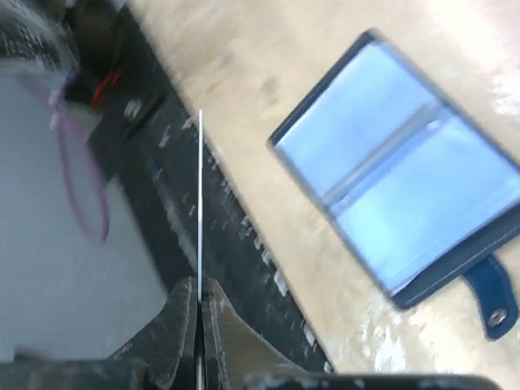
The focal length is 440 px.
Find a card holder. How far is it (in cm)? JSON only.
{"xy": [420, 193], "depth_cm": 25.9}
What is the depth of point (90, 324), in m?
0.479
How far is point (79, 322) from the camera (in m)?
0.492
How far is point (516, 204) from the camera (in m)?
0.228
